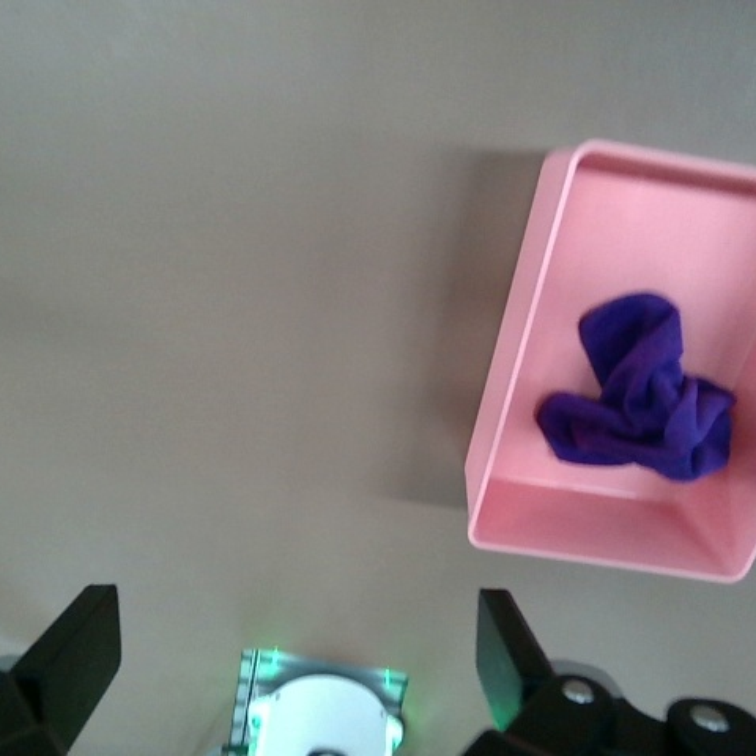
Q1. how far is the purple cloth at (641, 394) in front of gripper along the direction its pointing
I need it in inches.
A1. Roughly 12.8 in.

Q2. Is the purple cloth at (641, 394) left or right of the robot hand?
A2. The purple cloth at (641, 394)? right.

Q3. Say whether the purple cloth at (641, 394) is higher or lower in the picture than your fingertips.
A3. In the picture, the purple cloth at (641, 394) appears higher than the fingertips.

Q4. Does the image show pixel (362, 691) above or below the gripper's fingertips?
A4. In the image, pixel (362, 691) is below the gripper's fingertips.

